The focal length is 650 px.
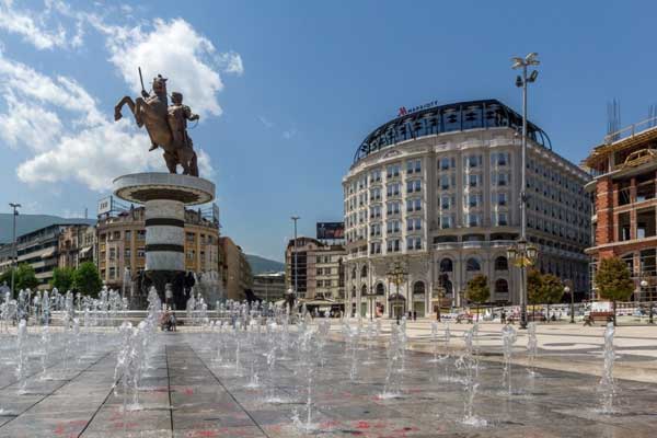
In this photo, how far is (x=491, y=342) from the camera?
84.7 ft

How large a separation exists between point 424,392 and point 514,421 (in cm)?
282

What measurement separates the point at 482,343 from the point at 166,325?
18.2 meters

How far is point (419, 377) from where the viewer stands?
1311 cm

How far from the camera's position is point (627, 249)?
6138 centimetres

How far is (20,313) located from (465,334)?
52.2 meters

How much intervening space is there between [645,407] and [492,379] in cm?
379

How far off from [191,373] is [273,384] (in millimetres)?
2711

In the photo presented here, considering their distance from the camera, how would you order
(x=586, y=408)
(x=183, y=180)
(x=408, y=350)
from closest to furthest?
(x=586, y=408), (x=408, y=350), (x=183, y=180)

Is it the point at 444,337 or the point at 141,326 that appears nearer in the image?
the point at 141,326

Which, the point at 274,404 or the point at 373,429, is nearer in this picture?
the point at 373,429

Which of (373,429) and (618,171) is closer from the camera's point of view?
(373,429)

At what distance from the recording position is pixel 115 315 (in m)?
40.7

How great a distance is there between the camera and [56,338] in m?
28.2

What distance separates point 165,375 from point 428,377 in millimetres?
5467

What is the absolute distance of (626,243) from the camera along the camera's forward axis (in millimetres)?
61062

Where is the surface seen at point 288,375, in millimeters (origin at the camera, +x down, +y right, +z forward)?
(3302, -846, 13750)

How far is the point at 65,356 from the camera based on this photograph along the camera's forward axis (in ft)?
62.1

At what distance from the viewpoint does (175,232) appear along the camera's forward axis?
4294cm

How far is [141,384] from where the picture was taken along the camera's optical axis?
11945 mm

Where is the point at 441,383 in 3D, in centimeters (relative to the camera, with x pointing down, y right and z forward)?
(305, 209, 1201)

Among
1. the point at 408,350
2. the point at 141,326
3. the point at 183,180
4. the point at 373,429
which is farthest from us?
the point at 183,180

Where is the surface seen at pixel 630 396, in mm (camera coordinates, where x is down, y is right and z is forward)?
(2764, 4687, 10094)
